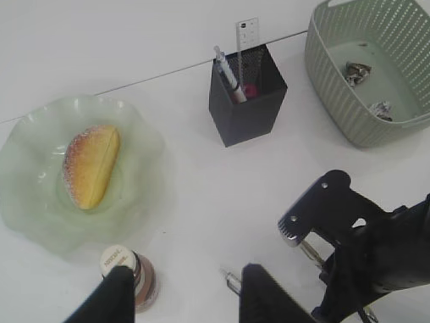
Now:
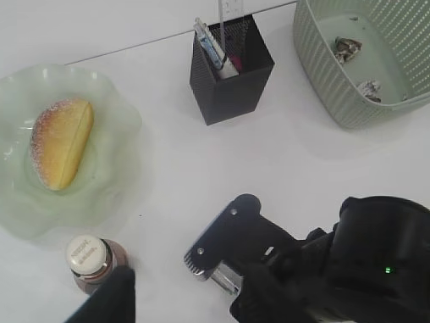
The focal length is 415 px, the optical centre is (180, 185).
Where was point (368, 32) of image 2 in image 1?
[377, 57]
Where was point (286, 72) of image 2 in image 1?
[299, 95]
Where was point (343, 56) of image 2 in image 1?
[353, 79]
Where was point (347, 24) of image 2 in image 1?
[356, 50]
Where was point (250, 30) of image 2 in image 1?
[265, 58]
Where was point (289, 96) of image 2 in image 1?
[303, 118]
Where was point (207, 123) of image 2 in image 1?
[226, 145]
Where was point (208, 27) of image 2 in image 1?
[226, 56]
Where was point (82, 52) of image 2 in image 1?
[109, 83]
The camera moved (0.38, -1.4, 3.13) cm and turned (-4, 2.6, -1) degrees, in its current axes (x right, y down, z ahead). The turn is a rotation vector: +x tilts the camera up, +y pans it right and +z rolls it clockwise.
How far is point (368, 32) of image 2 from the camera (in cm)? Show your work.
In image 1: (377, 57)
Lens distortion: small
Corrected for the turn = (377, 57) rotated by (4, -2.6, 1) degrees = (361, 31)
Parallax in x = 361 - 368 = -7 px, too small to triangulate
Depth ≈ 61.8 cm
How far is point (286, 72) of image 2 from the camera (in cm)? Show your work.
In image 1: (299, 95)
Lens distortion: small
Corrected for the turn = (299, 95) rotated by (4, -2.6, 1) degrees = (283, 67)
Parallax in y = 67 - 72 = -5 px, too small to triangulate
Depth ≈ 59.4 cm
